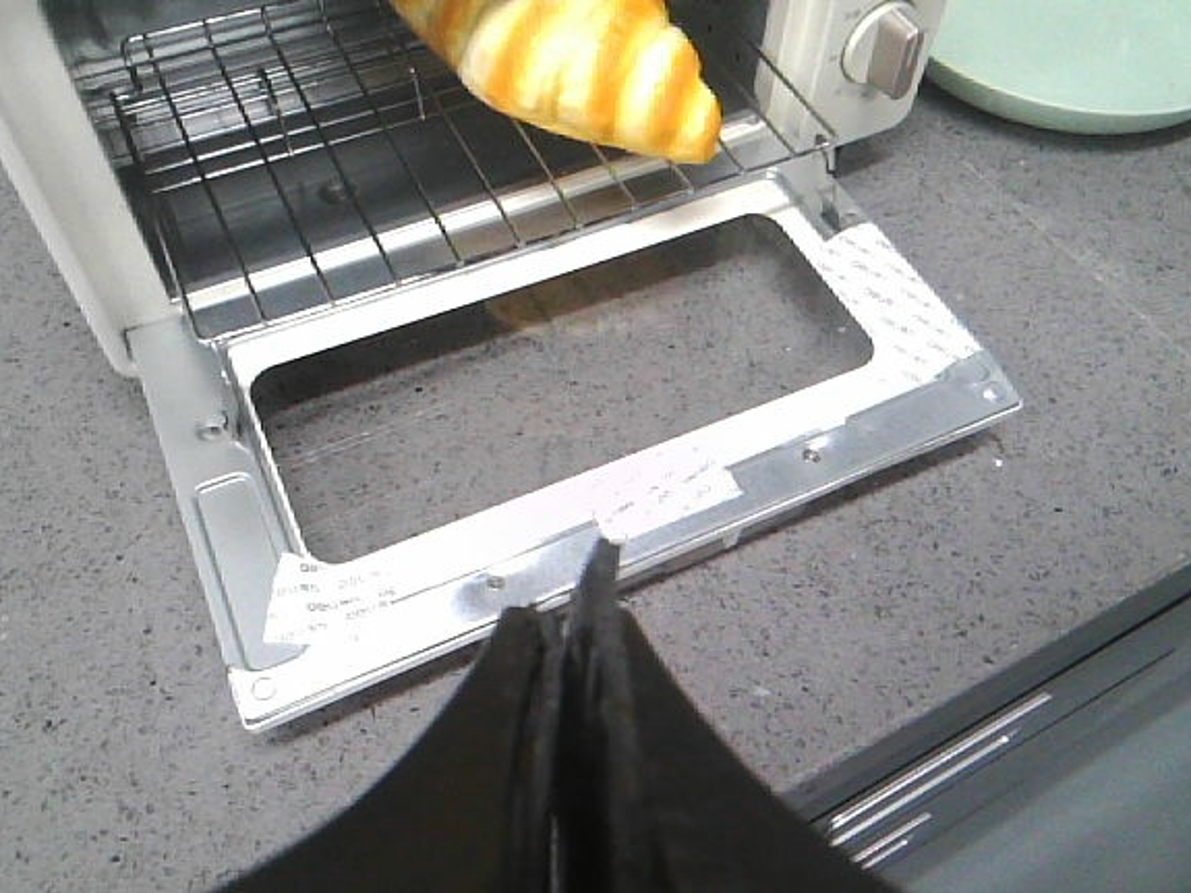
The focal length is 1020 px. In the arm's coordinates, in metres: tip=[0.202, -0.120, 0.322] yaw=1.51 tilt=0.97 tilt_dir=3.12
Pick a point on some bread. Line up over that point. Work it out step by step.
Bread: pixel (597, 71)
Spot straight below the gripper: (573, 746)
Offset right in the image ≈ 0.003 m
Offset up in the image ≈ 0.268 m
Image right, in the arm's axes = (cos(yaw), sin(yaw)) = (cos(1.51), sin(1.51)) = (0.061, 0.998)
Image up, in the arm's axes = (-sin(yaw), cos(yaw)) = (-0.998, 0.061)
Move = offset right × image right + offset up × image up = 0.003 × (0.061, 0.998) + 0.268 × (-0.998, 0.061) = (-0.267, 0.019) m
Goal = tip + move = (0.202, -0.120) + (-0.267, 0.019) = (-0.065, -0.101) m
Length of the move = √((-0.267)² + 0.019²) = 0.268 m
Lined up to begin with (within 0.02 m)? 0.268 ≥ 0.02, so no
